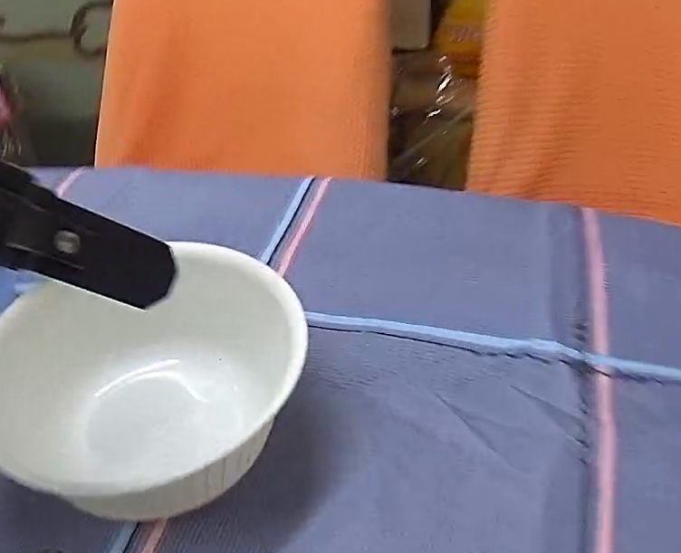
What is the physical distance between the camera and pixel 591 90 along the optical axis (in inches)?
27.56

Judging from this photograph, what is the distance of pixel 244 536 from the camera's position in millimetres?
199

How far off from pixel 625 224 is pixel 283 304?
0.210m

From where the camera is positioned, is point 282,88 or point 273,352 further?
point 282,88

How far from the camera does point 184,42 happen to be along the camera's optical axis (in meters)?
0.772

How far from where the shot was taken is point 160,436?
9.00 inches

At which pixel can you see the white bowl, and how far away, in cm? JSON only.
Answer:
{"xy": [140, 386], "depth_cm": 24.7}

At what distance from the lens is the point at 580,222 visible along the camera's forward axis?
0.336 meters

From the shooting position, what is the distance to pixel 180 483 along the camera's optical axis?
0.174 m

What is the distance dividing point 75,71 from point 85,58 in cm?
4.5

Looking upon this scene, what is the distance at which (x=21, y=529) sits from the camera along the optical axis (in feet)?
0.653

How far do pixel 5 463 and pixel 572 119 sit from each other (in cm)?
69.1

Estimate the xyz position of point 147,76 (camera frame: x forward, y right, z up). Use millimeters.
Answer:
(799, -233, 257)

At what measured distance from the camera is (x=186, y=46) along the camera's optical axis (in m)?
0.773

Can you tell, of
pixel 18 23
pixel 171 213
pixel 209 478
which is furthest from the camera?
pixel 18 23

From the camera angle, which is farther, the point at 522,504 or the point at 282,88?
the point at 282,88

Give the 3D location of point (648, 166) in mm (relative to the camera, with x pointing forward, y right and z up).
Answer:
(712, 350, 136)
